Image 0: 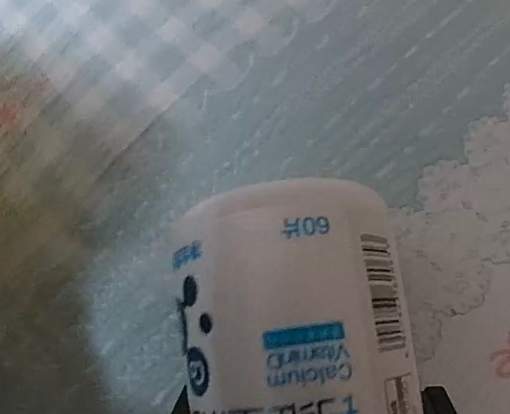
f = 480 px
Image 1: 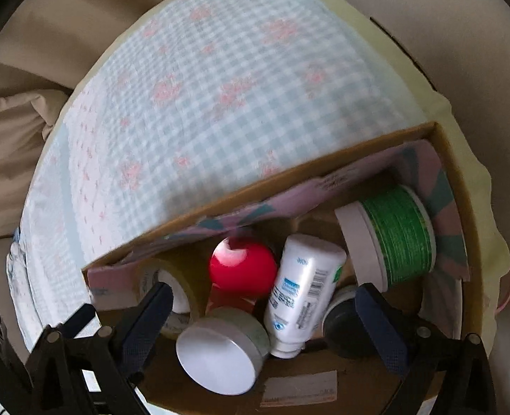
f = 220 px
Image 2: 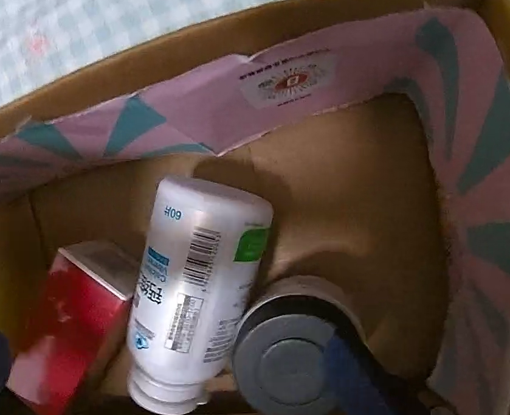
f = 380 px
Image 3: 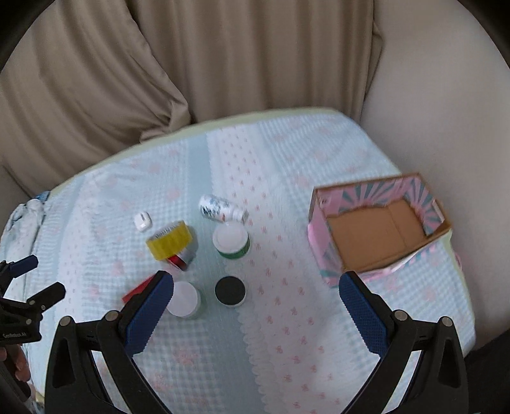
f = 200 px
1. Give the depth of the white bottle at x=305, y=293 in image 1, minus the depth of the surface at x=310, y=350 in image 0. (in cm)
5.7 cm
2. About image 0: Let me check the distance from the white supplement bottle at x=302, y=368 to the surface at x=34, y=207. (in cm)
9.1 cm
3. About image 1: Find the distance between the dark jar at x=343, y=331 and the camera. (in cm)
12.2 cm
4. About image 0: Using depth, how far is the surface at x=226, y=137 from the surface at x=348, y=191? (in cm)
4.7 cm
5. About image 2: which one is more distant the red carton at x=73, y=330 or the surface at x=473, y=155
the red carton at x=73, y=330
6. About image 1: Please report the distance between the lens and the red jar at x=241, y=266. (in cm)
15.7 cm
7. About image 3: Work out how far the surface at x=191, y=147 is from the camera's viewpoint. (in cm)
59.6 cm
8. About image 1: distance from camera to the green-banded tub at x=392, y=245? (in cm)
10.0 cm
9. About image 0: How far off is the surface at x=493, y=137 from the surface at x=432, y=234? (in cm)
3.6 cm
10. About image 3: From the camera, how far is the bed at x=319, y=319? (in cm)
30.9 cm
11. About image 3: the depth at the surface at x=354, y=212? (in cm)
40.8 cm
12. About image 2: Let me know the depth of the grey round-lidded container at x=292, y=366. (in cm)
12.5 cm
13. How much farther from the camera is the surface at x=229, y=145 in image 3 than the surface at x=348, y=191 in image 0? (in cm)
48.9 cm
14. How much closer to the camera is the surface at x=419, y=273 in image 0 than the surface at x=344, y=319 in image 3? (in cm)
18.3 cm
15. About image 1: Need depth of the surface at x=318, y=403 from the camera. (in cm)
10.1 cm
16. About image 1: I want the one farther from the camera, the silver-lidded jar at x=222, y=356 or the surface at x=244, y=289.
the surface at x=244, y=289
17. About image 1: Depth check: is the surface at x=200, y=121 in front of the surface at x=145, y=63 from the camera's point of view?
yes
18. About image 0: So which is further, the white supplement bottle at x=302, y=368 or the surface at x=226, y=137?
the surface at x=226, y=137
